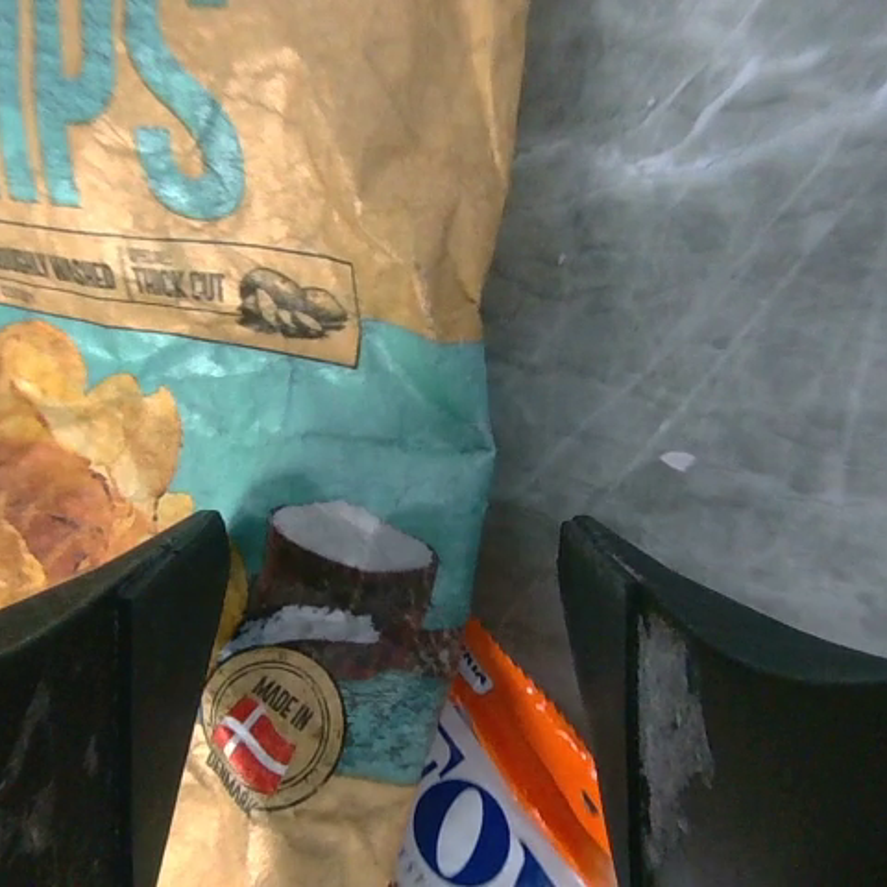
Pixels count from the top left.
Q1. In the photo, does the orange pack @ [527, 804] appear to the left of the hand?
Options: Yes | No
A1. No

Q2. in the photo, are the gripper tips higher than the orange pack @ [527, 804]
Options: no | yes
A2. yes

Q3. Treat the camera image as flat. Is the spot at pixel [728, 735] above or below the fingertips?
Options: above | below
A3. below

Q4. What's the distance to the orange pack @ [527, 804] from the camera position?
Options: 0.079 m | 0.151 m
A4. 0.151 m

